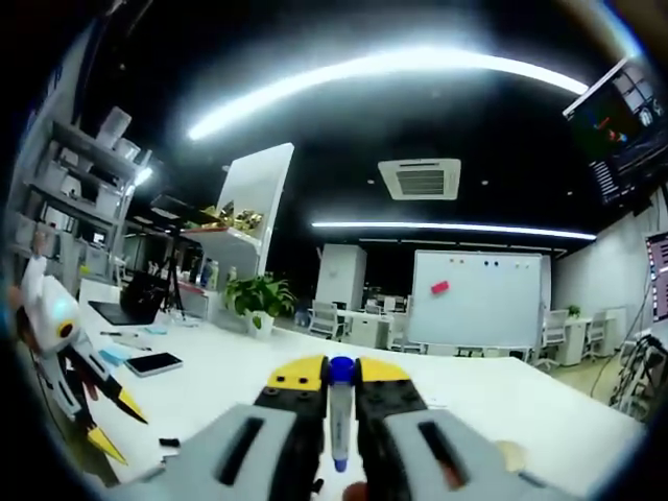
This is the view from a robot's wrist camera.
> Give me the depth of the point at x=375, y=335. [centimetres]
303.7 cm from the camera.
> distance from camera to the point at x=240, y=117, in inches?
The camera is 78.3 in from the point at x=240, y=117.
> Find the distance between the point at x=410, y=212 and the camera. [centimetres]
It's 379.4 cm away.
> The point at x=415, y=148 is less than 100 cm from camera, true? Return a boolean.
False
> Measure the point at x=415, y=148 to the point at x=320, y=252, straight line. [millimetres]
My estimate is 4680 mm.
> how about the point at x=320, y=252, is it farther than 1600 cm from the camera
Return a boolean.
False
